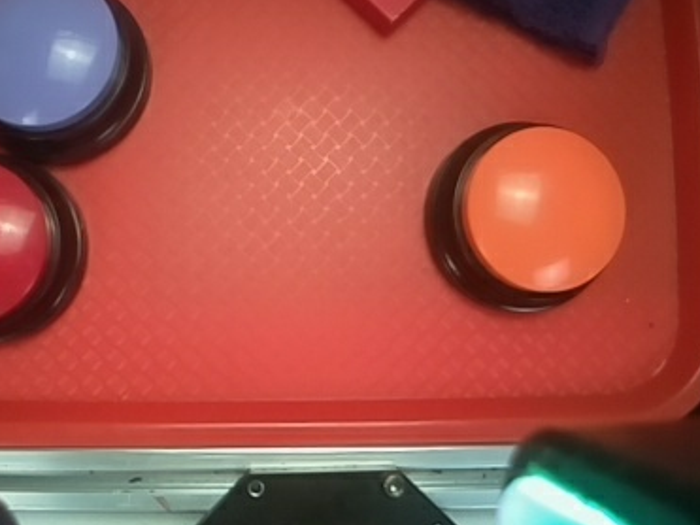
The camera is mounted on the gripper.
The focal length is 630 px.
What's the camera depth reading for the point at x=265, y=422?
10.6 inches
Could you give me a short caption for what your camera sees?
Colourful push buttons on a red tray
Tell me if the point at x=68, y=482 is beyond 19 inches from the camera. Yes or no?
no
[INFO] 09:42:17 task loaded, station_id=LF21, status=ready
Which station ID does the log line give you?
The station ID is LF21.
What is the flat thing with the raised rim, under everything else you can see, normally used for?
It's a tray, normally used for carrying or holding things.
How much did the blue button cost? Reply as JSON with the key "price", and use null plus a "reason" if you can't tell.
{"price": null, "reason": "The photo doesn't show what the blue button cost."}
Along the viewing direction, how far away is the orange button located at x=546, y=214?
10.9 inches
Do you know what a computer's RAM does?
RAM temporarily holds the data and programs a computer is using so it can reach them quickly.
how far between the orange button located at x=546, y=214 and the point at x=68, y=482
9.6 inches
